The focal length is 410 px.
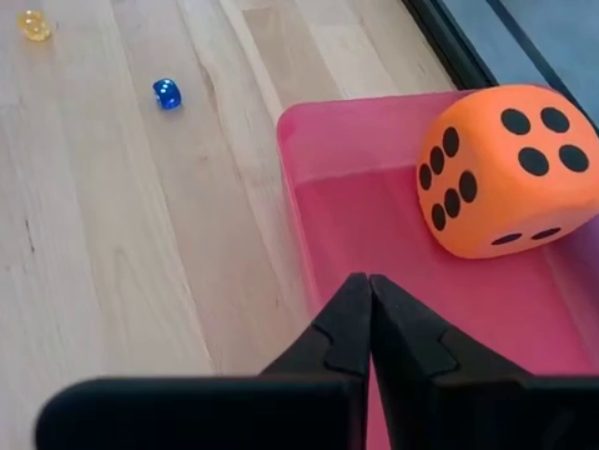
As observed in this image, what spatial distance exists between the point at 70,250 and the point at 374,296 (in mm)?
206

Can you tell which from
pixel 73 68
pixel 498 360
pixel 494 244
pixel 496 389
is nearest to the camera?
pixel 496 389

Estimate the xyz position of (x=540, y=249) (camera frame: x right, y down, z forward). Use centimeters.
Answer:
(16.6, 1.7, 26.4)

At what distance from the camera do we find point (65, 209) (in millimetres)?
245

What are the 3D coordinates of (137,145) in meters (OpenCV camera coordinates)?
(-0.103, -0.051, 0.267)

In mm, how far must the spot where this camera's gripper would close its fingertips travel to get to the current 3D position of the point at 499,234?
139

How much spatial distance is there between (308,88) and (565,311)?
0.24 m

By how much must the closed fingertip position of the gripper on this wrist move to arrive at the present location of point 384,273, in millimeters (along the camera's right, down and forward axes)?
(34, 11, 140)

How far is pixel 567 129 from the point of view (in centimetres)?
20.7

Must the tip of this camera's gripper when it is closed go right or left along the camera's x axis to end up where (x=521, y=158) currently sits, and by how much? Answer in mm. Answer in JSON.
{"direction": "right", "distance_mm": 93}

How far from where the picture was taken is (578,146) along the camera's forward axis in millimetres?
204

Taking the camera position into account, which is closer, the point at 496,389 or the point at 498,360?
the point at 496,389

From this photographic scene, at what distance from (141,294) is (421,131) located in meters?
0.20

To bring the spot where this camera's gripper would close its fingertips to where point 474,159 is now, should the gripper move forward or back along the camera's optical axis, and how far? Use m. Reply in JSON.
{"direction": "forward", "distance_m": 0.097}

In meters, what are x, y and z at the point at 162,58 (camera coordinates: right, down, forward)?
(-0.098, -0.120, 0.299)

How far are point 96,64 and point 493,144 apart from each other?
26.5 cm

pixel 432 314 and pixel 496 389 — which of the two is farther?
pixel 432 314

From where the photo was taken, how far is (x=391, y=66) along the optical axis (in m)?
0.32

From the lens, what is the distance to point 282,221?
0.26m

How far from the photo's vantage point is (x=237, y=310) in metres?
0.23

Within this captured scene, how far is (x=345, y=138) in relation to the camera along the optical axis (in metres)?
0.25

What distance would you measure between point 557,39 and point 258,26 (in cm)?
195.0

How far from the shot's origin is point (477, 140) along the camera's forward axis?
0.668 ft

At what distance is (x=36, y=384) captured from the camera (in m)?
0.21

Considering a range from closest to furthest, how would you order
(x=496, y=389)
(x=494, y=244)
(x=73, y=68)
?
(x=496, y=389) < (x=494, y=244) < (x=73, y=68)

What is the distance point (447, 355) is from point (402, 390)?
0.01 meters

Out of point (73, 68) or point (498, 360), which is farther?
point (73, 68)
